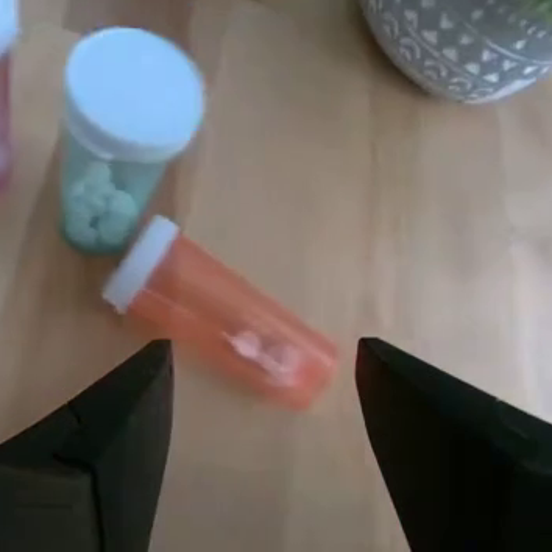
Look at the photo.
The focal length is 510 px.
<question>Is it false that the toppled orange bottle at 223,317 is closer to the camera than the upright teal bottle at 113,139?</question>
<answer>Yes.</answer>
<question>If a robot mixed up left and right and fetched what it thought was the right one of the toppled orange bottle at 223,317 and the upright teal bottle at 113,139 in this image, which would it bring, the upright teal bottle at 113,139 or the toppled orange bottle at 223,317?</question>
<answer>The upright teal bottle.</answer>
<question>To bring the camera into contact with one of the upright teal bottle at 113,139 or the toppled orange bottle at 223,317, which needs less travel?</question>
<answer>The upright teal bottle.</answer>
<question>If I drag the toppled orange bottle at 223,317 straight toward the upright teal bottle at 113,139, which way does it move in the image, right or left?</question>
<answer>Left.</answer>
